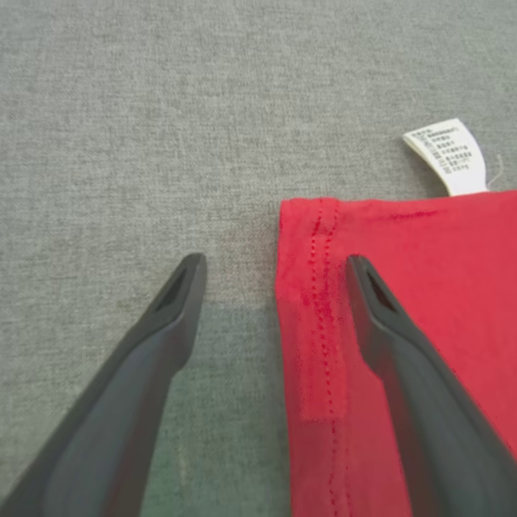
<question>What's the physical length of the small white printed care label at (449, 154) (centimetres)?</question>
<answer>3.2</answer>
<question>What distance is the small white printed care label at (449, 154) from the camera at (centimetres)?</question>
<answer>12.7</answer>
